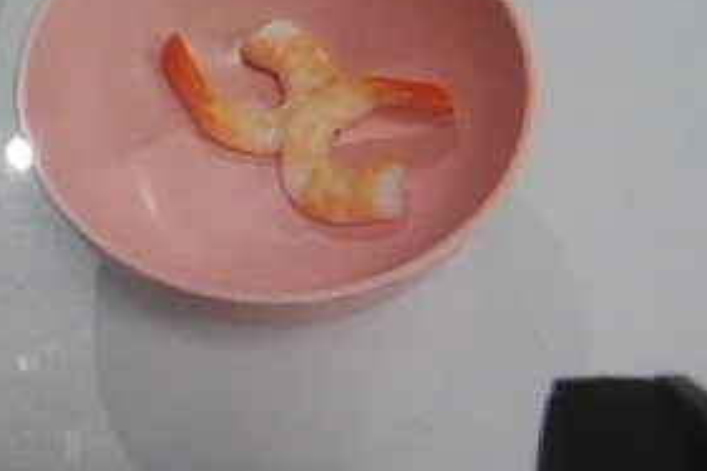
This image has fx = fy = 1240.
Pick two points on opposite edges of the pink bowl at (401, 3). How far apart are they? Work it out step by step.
Real size ≈ 13.1 cm
Opposite edges: (18, 93), (534, 93)
Apparent size = 534 - 18 = 516 px
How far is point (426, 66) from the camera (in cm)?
35.8
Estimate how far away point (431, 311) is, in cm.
34.7
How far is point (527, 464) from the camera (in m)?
0.322
